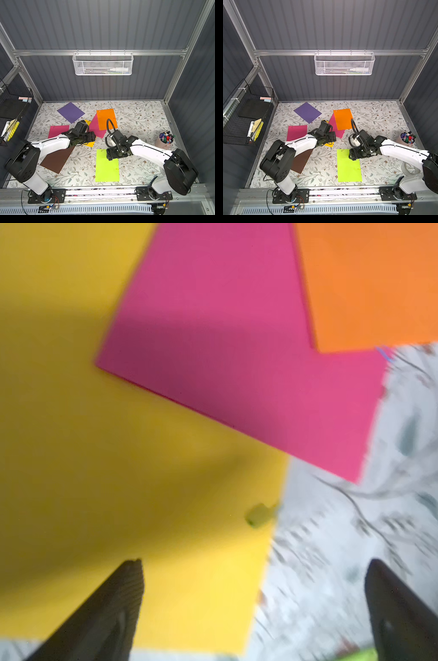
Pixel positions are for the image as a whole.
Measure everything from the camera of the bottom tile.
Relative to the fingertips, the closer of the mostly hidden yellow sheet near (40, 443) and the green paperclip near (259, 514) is the green paperclip.
